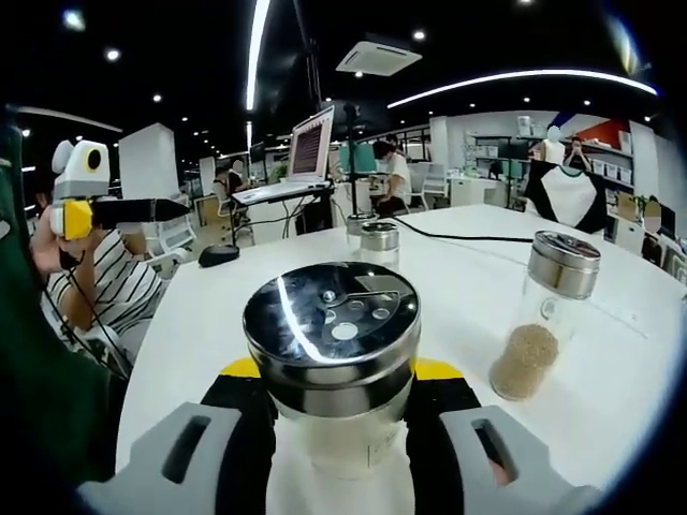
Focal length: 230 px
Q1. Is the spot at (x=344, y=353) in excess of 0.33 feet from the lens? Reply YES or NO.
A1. NO.

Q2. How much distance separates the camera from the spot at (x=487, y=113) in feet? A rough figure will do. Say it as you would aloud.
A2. Thirteen feet.

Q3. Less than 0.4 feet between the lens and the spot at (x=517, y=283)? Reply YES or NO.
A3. NO.

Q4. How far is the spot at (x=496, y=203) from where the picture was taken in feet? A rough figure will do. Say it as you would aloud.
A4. Ten feet.

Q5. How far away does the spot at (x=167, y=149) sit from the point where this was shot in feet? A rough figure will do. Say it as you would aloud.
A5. Ten feet.

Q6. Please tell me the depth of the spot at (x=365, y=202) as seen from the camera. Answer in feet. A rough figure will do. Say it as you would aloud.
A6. Seven feet.

